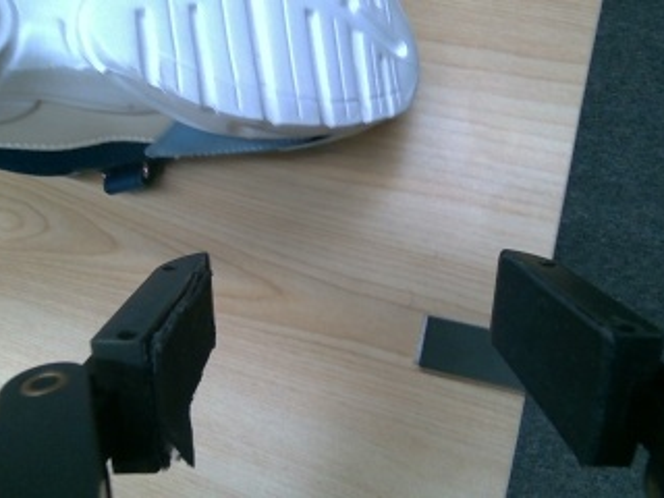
How far is point (160,104) from me, looking through this camera? Use millimeters. No need to be exact.
Approximately 136 mm.
How far is point (337,324) from me, looking through this camera? Use millimeters. No need to be exact.
Approximately 184 mm.
How far is point (301,472) from me, looking through this camera? Use millimeters. No need to be exact.
Approximately 172 mm.
How far is point (262,434) from me, looking through this camera? Use millimeters. No need to be exact.
Approximately 177 mm.
How far is point (476,312) from me, looking through this camera? Use millimeters. No need to be exact.
Approximately 180 mm.
